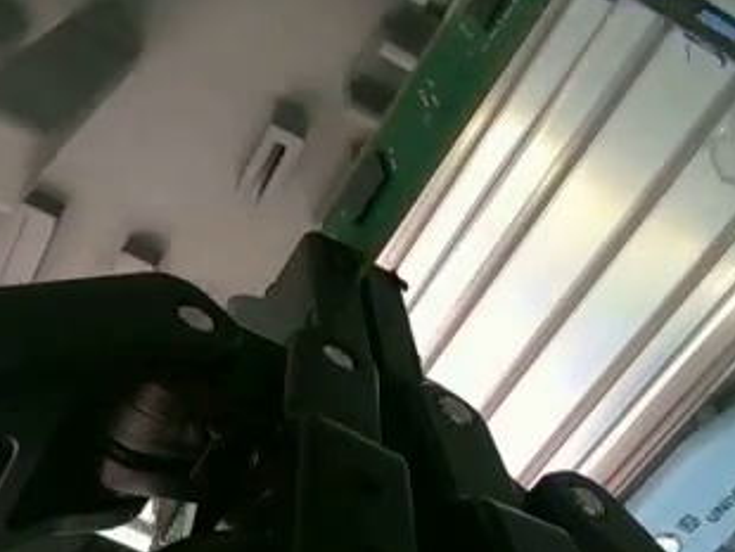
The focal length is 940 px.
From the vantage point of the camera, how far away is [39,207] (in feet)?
1.306

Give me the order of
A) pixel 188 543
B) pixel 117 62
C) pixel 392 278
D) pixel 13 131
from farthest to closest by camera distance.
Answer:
1. pixel 117 62
2. pixel 13 131
3. pixel 392 278
4. pixel 188 543

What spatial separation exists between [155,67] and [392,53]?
0.100 metres

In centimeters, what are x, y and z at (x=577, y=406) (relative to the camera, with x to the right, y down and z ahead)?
(10.0, 6.3, 45.8)

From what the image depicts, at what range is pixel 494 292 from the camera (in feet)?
1.412

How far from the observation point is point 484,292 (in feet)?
1.412

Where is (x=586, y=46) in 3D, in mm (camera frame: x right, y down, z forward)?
(85, -89, 382)

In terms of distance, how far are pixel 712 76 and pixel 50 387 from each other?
0.348 metres

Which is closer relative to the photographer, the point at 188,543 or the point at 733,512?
the point at 188,543

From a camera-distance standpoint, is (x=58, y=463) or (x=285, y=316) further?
(x=285, y=316)

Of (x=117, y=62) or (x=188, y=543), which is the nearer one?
(x=188, y=543)

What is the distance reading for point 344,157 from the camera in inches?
15.46

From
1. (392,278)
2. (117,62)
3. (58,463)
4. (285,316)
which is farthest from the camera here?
(117,62)

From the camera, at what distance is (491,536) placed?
99mm

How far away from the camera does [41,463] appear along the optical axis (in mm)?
101

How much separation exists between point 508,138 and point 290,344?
284mm

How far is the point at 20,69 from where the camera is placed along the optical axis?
0.938 feet

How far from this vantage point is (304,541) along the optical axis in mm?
81

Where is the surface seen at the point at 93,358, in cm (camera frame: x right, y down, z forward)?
(-3.1, 0.9, 10.3)

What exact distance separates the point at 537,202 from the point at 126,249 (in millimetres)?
178

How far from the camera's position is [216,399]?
120 millimetres

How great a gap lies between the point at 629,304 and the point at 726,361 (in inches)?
2.21

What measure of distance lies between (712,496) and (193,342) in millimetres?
384
